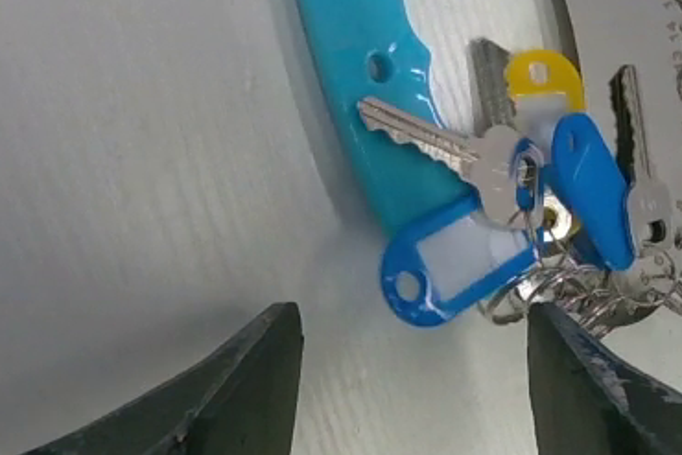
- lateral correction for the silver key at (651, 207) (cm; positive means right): 6.8
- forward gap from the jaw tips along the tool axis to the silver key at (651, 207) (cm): 5.3
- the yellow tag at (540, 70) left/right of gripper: right
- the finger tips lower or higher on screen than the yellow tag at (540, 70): lower
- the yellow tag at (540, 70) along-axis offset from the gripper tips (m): 0.068
